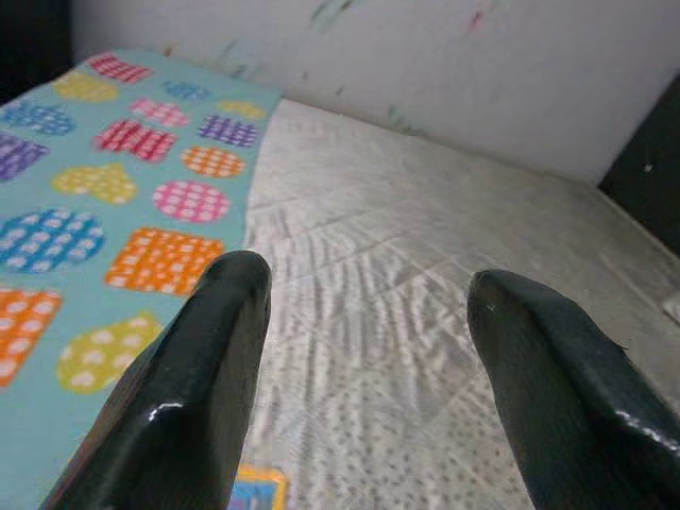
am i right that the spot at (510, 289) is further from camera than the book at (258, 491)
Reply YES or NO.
NO
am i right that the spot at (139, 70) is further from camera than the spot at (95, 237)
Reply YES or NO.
YES
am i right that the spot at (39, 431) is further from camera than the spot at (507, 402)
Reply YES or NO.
YES
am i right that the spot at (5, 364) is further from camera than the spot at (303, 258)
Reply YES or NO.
NO
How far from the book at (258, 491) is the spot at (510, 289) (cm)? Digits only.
38.7
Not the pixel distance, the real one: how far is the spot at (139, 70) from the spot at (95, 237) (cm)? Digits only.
70.2
